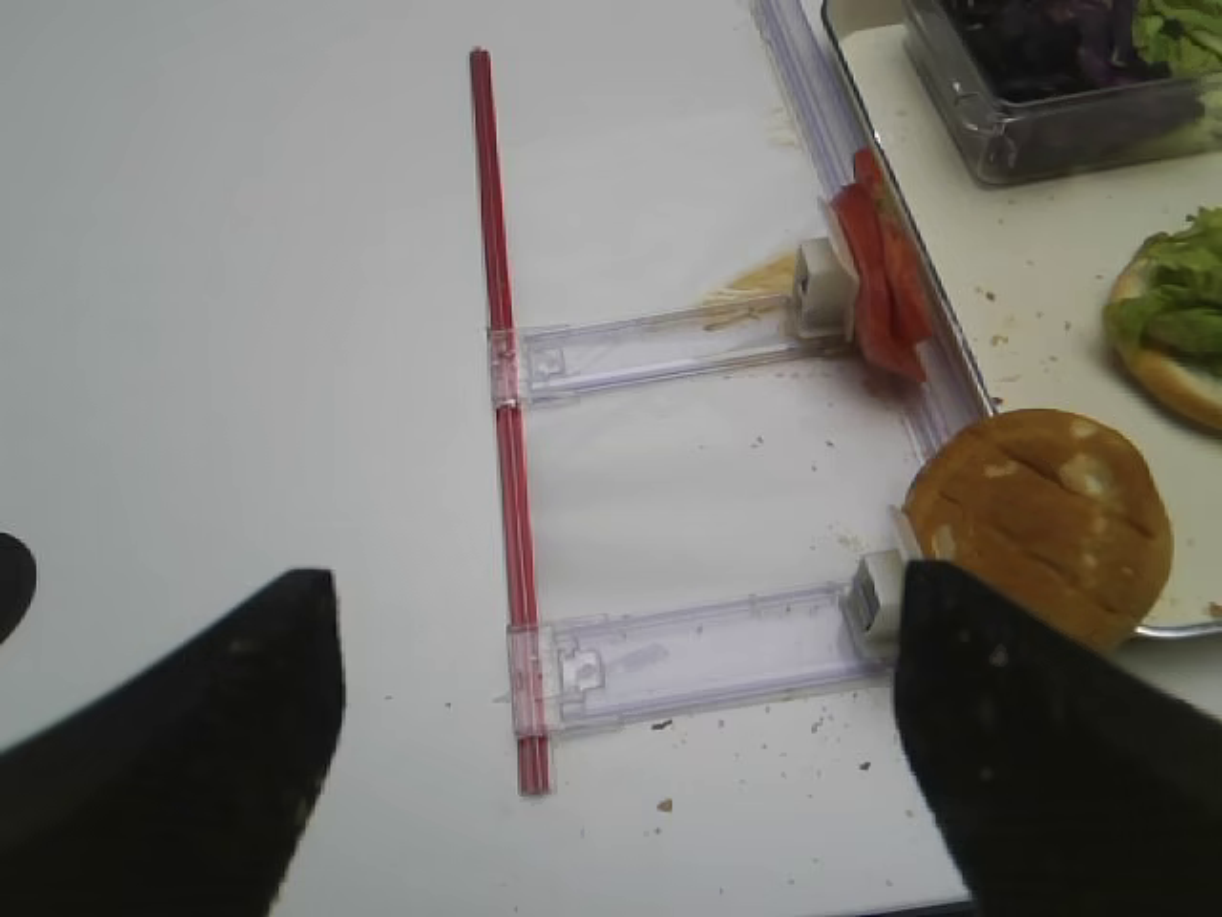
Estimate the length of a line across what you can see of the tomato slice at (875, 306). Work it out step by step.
Real span: about 7.8 cm
Opposite edges: (842, 191), (895, 373)
Span in the image = sqrt((895 - 842)^2 + (373 - 191)^2) = 190 px
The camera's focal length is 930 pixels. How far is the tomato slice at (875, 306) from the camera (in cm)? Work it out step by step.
Depth = focal length * real span / span in the image = 930 * 7.8 / 190 = 38.2 cm
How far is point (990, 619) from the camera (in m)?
0.098
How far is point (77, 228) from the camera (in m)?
0.479
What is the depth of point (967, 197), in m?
0.437
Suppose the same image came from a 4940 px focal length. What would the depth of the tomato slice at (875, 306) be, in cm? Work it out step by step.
Depth = focal length * real span / span in the image = 4940 * 7.8 / 190 = 202.8 cm
